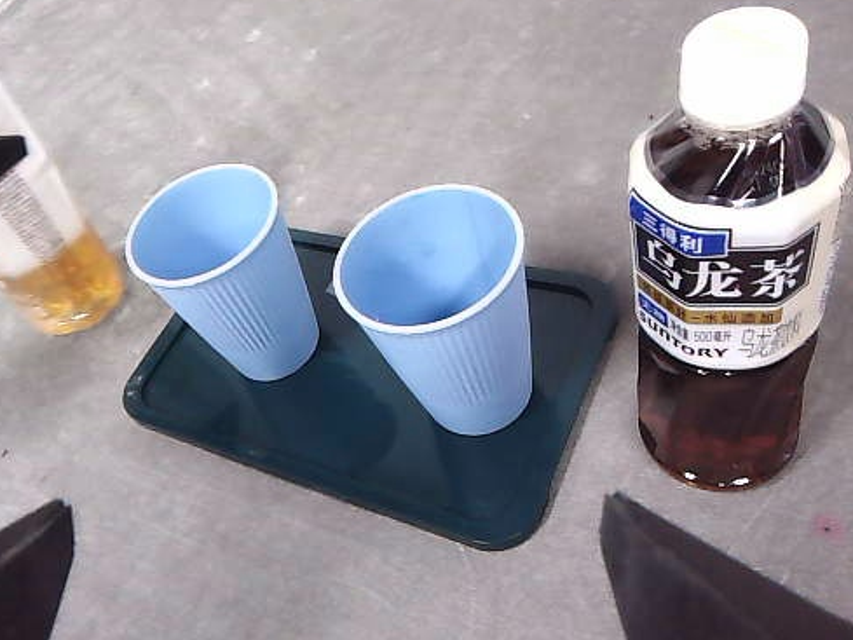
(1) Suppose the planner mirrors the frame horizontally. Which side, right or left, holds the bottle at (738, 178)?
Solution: Left
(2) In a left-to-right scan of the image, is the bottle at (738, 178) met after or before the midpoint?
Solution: After
